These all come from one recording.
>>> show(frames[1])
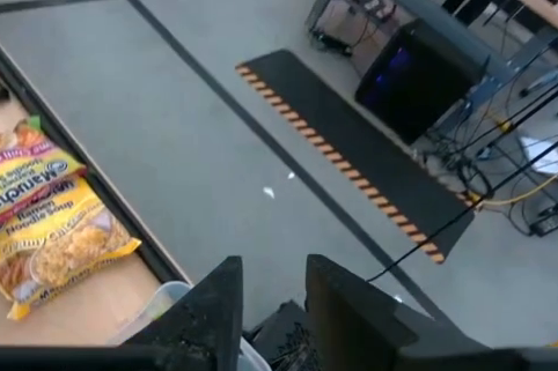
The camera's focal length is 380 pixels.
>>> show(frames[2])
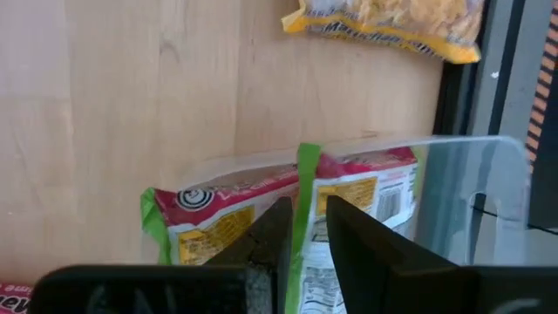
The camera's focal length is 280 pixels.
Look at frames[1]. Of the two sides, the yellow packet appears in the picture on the left.
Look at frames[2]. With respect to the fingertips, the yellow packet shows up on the right side of the frame.
